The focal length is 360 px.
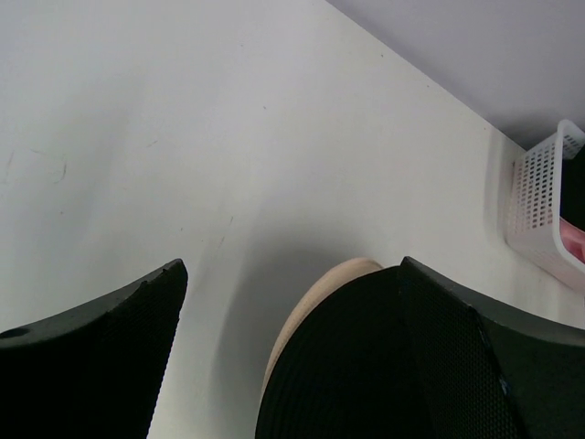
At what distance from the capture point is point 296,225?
0.44 metres

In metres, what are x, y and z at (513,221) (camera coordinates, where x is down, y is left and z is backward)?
(0.004, -0.405, -0.637)

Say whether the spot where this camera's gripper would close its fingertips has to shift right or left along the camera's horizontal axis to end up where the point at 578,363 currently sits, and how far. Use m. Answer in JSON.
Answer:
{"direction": "right", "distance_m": 0.047}

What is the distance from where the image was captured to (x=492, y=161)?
2.196 feet

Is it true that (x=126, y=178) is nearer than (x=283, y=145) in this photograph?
Yes

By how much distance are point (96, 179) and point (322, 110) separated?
11.76 inches

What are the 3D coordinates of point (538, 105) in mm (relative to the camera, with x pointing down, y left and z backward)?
(-202, -444, -626)

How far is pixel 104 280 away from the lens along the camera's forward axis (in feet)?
1.10

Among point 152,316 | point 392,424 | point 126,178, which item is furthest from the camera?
point 126,178

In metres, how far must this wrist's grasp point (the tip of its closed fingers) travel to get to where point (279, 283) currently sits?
0.28

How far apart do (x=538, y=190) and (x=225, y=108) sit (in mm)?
539

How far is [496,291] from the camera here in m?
0.60

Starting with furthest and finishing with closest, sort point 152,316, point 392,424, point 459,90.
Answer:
point 459,90, point 392,424, point 152,316

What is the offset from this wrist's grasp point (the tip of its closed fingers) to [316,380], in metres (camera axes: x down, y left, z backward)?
(0.101, -0.022, -0.114)

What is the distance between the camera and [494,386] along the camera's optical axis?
7.8 cm

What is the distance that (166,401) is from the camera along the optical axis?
0.34 meters

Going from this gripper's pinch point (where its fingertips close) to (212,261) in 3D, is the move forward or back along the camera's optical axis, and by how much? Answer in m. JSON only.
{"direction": "forward", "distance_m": 0.238}

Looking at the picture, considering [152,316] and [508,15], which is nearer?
[152,316]

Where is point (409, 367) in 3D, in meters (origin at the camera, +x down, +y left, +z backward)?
(0.116, -0.095, -0.279)

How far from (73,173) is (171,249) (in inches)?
4.54

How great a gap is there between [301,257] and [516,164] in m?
0.53

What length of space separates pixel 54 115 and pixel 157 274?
30.8 cm

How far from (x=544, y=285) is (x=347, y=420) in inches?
23.71

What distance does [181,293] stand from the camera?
143 millimetres

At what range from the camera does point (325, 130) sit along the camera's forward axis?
494 millimetres

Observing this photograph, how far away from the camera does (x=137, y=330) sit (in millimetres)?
103

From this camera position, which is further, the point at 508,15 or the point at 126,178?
the point at 508,15
